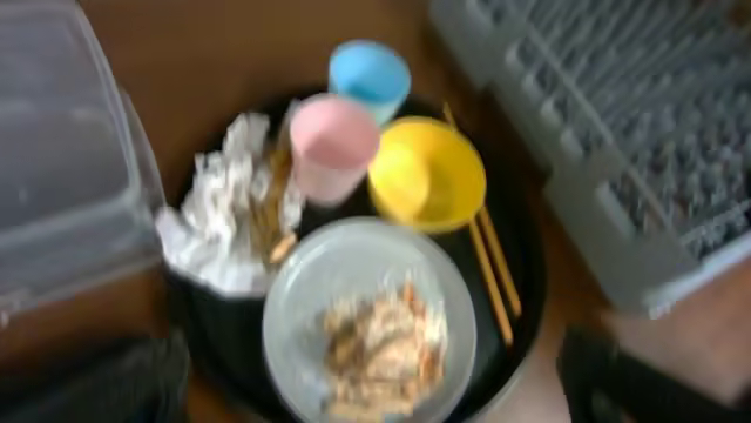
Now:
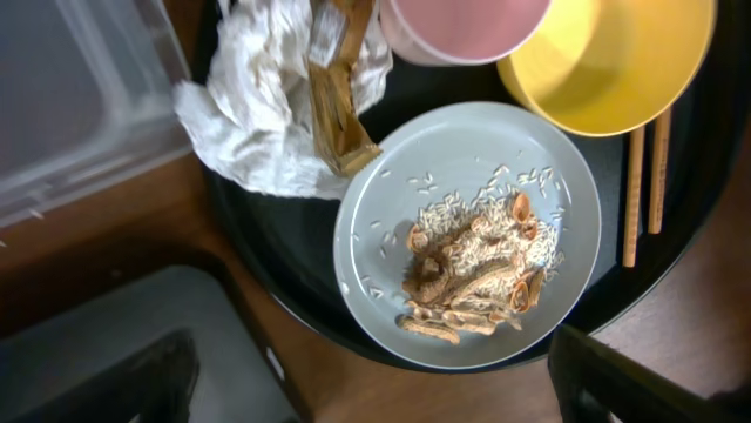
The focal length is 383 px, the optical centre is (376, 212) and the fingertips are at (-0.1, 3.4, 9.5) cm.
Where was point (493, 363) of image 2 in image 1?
out of view
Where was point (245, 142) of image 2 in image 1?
[201, 246]
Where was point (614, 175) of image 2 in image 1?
[473, 275]
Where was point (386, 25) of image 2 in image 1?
[300, 180]
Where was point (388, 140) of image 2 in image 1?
[304, 247]
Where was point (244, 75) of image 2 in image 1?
[208, 199]
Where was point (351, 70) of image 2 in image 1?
[278, 204]
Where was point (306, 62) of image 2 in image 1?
[248, 196]
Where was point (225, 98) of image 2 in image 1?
[192, 214]
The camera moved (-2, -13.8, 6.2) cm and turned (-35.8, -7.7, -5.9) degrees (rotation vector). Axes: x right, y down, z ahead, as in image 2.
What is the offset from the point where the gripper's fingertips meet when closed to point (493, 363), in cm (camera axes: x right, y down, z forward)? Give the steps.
Match in image 1: out of view, so can't triangulate
Estimated depth ≈ 28.3 cm
Right of the camera = (x - centre x) · depth / focal length = (493 - 376) · 28.3 / 383 = 8.6 cm
Down from the camera = (y - centre y) · depth / focal length = (363 - 212) · 28.3 / 383 = 11.2 cm
From the fingertips = (right, down, depth) - fingertips = (8.6, 11.2, 28.3) - (-0.1, 3.4, 9.5) = (8.7, 7.8, 18.8) cm
Between the fingers? no
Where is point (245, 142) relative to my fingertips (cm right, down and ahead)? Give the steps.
Match in image 1: (201, 246)
Lens distortion: small
With the camera's turn undone = (201, 246) rotated by (35.8, 7.7, 5.9) degrees = (248, -29)
Parallax in y = -29 - 142 = -171 px
Pixels from centre = -29 - 212 = -241 px
Depth = (focal length · move down - pixels from centre · move ahead) / parallax = (383 · (-13.8) - (-241) · 6.2) / (-171) = (-5285.4 - (-1494.2)) / (-171) = -3791.2 / (-171) = 22.2 cm
Right of the camera = (x - centre x) · depth / focal length = (245 - 376) · 22.2 / 383 = -7.6 cm
Down from the camera = (y - centre y) · depth / focal length = (142 - 212) · 22.2 / 383 = -4.1 cm
From the fingertips = (right, down, depth) - fingertips = (-7.6, -4.1, 22.2) - (-0.1, 3.4, 9.5) = (-7.5, -7.5, 12.7) cm
Between the fingers? no
